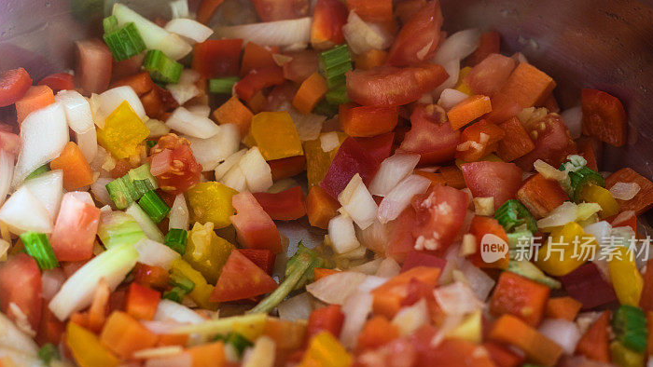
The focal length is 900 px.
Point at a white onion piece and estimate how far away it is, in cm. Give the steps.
Position in the image: (271, 33)
Endpoints: (216, 33), (309, 33)
Apparent size = 309 − 216 = 93 px
Real size ≈ 3.0 cm
Distance from the camera = focal length × real size / apparent size = 900 × 3.0 / 93 = 29.0 cm
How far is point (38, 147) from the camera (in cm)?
25.9
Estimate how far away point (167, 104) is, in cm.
29.5
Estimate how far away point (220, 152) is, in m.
0.29
